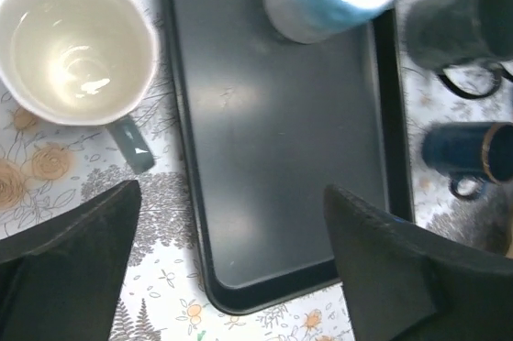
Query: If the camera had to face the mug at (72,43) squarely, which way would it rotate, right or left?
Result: left
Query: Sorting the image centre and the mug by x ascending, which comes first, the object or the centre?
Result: the object
